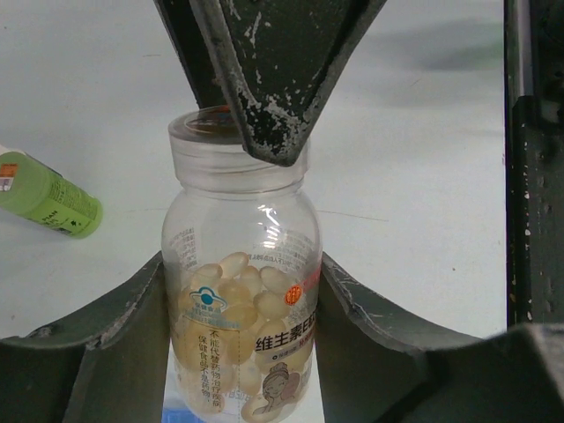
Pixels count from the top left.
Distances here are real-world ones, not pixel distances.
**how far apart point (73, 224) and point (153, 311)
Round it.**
~31 centimeters

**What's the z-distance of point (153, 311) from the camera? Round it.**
~10 centimeters

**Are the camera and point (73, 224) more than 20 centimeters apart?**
Yes

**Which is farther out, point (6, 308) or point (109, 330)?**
Point (6, 308)

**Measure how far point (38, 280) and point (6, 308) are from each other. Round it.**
~4 centimeters

